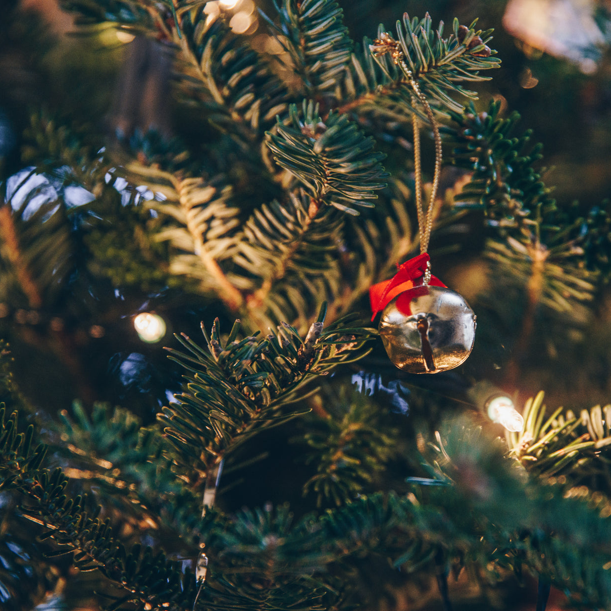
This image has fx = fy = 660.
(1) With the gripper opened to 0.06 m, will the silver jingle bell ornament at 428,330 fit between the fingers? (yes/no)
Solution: yes
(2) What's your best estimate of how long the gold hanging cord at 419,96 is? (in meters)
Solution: close to 0.085 m
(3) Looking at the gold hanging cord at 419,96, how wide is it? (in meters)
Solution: Probably around 0.009 m.
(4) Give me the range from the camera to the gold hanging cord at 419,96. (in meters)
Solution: Roughly 0.227 m.
